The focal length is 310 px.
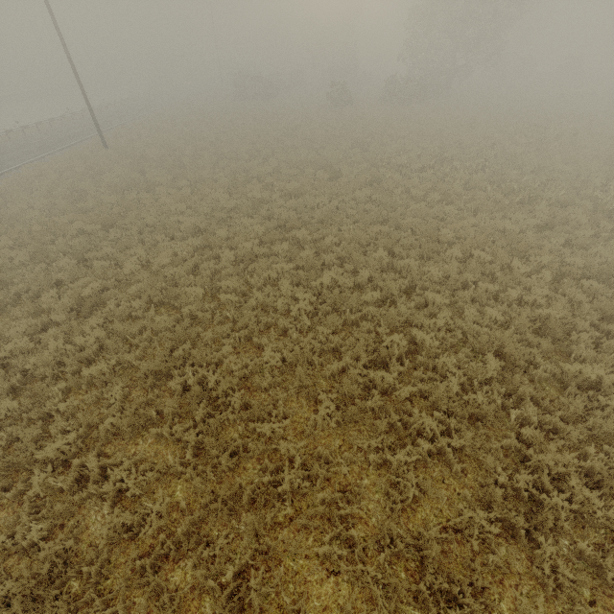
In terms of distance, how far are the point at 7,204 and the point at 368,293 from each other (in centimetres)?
1877

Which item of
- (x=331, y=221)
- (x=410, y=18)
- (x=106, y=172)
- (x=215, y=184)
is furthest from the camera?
(x=410, y=18)

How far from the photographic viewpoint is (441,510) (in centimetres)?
513

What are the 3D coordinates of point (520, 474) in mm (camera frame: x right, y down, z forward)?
(3642, 2857, 5238)

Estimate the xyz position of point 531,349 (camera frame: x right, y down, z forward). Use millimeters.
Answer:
(5239, 998, 7180)

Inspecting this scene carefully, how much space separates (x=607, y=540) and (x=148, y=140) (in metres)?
33.7

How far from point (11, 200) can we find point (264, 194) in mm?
13839

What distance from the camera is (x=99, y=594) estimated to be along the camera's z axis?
4.51m

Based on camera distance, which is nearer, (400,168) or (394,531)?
(394,531)

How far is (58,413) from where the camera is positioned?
671cm

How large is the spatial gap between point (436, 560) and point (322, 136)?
25736 mm

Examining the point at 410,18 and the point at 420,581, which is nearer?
the point at 420,581

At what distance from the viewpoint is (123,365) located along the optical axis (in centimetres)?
733

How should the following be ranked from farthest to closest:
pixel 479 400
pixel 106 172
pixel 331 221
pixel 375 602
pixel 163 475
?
1. pixel 106 172
2. pixel 331 221
3. pixel 479 400
4. pixel 163 475
5. pixel 375 602

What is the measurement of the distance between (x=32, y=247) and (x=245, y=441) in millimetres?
11912

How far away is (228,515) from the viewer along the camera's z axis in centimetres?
513

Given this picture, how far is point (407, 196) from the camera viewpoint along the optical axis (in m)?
15.0

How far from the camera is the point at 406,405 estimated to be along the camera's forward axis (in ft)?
21.4

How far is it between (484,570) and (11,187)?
89.0 feet

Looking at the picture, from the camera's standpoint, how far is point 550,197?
12875mm

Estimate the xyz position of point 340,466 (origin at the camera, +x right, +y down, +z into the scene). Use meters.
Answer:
(0.61, 2.92, 5.62)

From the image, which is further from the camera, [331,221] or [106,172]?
[106,172]
